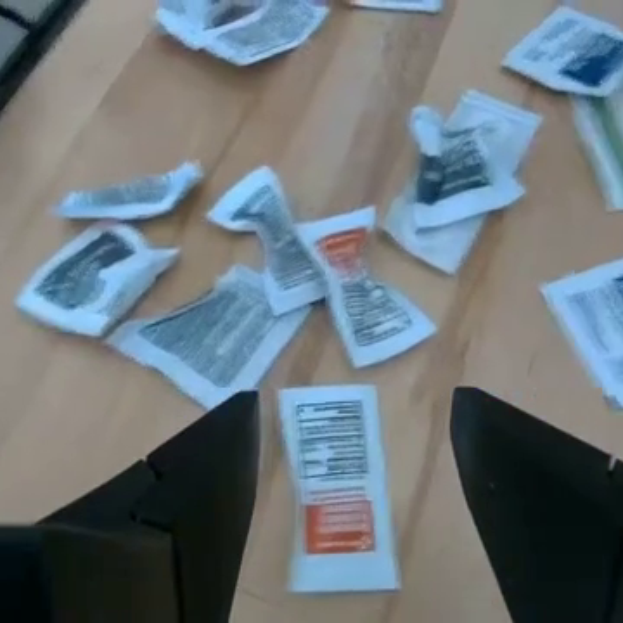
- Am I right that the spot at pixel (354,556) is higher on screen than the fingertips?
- no
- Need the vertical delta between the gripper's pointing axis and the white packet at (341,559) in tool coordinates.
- 7.4 centimeters down
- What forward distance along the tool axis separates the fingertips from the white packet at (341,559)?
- 3.7 centimeters
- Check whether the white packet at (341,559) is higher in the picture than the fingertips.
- no
